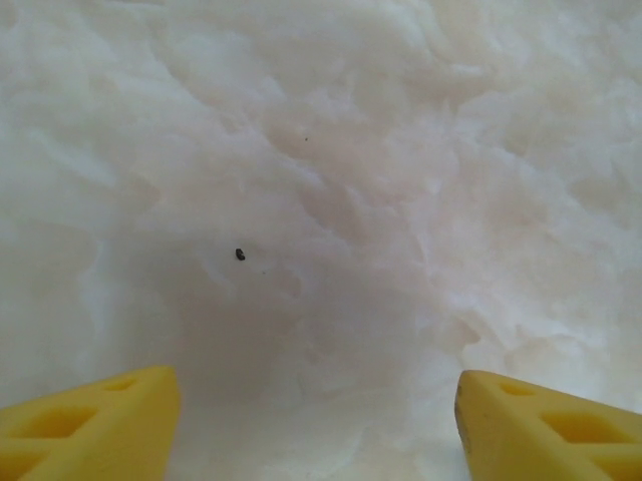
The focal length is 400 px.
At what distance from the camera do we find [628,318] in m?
0.16

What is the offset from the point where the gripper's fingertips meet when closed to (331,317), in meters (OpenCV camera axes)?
(0.005, -0.010, 0.039)

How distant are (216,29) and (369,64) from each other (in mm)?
59

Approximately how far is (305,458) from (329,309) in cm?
4.7

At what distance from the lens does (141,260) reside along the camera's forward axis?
12.2 centimetres

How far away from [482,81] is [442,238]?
7.2 centimetres

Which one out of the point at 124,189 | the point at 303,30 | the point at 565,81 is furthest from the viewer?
the point at 565,81

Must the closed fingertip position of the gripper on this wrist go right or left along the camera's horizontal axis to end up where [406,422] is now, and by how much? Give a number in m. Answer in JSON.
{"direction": "right", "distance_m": 0.030}

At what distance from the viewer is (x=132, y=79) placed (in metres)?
0.13

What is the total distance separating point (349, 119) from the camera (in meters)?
0.15

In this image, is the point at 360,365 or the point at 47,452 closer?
the point at 47,452

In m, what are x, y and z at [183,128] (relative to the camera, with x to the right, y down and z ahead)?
(-0.044, -0.039, 0.132)

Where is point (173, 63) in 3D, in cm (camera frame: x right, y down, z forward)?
(-4.9, -6.2, 13.5)

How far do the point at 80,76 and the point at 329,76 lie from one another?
0.09 m

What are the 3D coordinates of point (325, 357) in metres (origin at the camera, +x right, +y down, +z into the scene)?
(0.004, 0.037, 0.130)

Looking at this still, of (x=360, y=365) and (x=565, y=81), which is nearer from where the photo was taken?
(x=360, y=365)

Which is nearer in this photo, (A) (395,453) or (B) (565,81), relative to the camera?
(A) (395,453)

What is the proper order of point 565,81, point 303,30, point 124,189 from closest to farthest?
1. point 124,189
2. point 303,30
3. point 565,81

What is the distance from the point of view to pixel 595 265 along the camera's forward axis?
16.2 centimetres

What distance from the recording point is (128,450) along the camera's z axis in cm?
7.2

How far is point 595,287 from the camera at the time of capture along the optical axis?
0.16 metres

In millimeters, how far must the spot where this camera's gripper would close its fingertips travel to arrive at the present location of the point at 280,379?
35

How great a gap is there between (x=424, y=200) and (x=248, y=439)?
10.2cm

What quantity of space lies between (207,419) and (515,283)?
0.12 m

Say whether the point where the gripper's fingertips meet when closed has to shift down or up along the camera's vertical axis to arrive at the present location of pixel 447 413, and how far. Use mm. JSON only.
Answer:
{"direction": "down", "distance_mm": 25}

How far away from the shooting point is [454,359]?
5.54 inches

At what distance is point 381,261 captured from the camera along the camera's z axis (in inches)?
5.54
